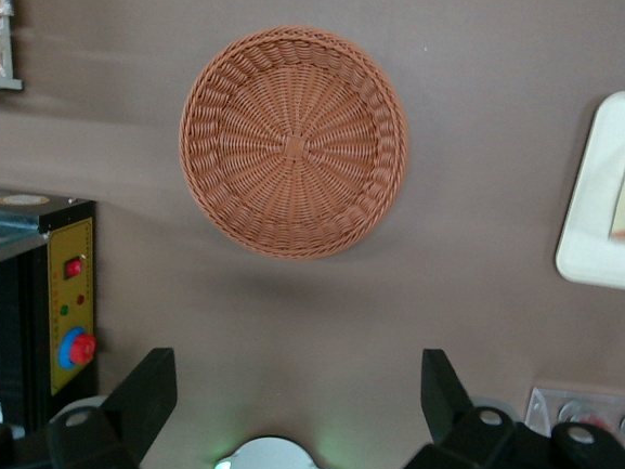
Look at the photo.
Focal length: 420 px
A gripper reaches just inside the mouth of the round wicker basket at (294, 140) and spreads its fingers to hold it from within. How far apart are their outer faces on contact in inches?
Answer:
approximately 10.8 inches
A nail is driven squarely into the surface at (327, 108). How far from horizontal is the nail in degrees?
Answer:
approximately 88 deg
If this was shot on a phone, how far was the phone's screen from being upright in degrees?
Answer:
approximately 75 deg
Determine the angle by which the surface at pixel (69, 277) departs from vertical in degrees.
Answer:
approximately 1 deg
